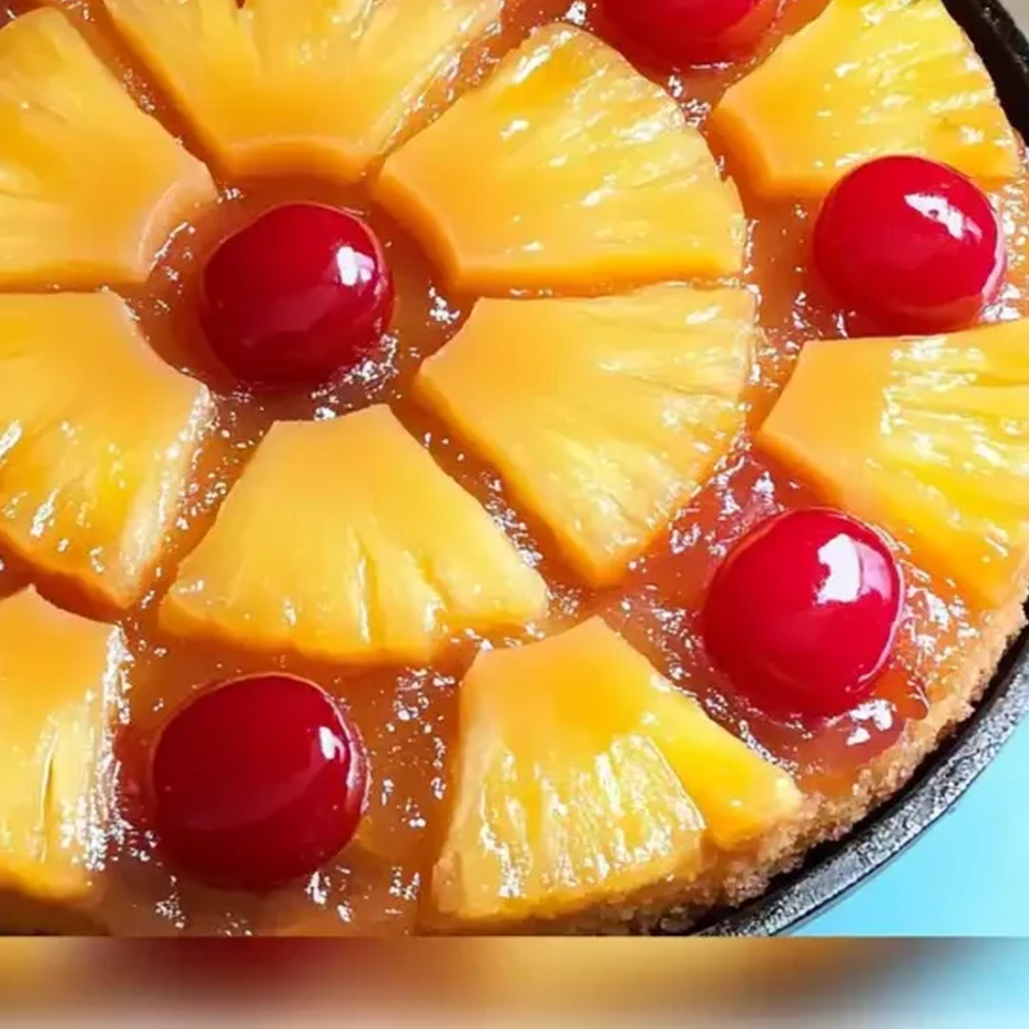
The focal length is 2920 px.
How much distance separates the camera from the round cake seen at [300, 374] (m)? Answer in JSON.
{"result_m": 0.402}
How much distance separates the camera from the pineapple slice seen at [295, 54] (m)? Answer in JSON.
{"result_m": 0.426}
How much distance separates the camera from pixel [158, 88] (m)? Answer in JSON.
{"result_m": 0.433}
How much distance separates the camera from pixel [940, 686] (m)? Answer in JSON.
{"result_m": 0.385}
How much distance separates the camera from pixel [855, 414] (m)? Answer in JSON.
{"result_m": 0.395}
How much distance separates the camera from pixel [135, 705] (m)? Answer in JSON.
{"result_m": 0.380}
